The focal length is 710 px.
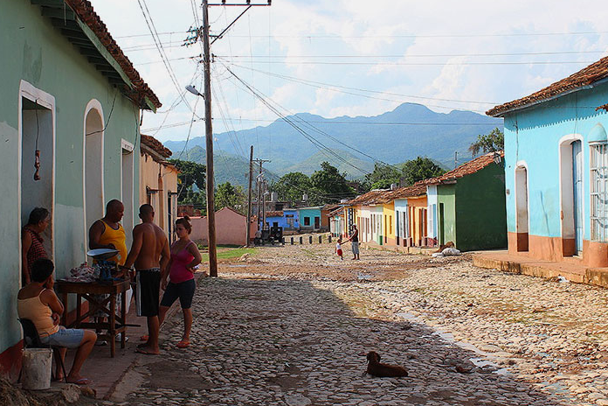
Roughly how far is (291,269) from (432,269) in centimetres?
448

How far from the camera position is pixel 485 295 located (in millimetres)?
13170

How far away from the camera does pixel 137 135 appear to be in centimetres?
1256

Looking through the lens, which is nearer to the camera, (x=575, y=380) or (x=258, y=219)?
(x=575, y=380)

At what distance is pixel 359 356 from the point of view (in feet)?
25.4

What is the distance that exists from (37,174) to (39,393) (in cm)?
253

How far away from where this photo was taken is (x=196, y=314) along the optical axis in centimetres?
1082

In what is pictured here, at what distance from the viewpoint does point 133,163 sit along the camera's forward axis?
12.1m

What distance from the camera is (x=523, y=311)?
424 inches

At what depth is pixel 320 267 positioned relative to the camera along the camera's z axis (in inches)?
914

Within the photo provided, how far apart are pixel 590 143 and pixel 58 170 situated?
11.5 m

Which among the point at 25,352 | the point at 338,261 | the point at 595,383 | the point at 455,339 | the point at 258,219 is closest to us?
the point at 25,352

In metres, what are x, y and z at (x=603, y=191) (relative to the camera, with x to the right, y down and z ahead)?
(6.14, -0.24, 14.59)

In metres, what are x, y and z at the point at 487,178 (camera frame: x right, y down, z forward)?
(7.11, -0.93, 27.60)

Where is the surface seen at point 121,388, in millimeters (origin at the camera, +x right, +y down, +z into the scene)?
(-1474, 1502, 5742)

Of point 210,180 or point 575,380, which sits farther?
point 210,180

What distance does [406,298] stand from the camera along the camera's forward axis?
44.5ft

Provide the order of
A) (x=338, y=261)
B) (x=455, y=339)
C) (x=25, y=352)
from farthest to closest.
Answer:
(x=338, y=261) → (x=455, y=339) → (x=25, y=352)

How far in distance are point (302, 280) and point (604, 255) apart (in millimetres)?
7214

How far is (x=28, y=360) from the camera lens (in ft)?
15.7

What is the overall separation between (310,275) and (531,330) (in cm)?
1100

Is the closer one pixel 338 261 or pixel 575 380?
pixel 575 380

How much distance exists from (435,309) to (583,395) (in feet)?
19.4
